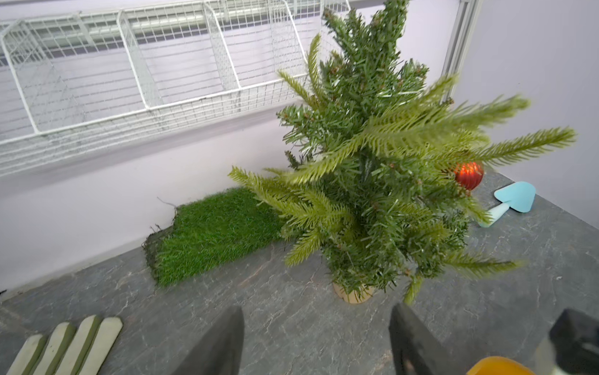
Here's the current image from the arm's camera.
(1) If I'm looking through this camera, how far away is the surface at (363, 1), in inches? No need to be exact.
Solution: Roughly 20 in.
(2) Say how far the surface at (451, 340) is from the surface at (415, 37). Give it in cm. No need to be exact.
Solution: Roughly 64 cm.
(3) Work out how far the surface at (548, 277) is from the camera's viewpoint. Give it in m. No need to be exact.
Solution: Roughly 0.42 m.
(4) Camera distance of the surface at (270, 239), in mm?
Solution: Roughly 514 mm.
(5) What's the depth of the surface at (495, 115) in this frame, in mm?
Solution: Roughly 100 mm.
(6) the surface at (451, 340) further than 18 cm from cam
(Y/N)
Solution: Y.
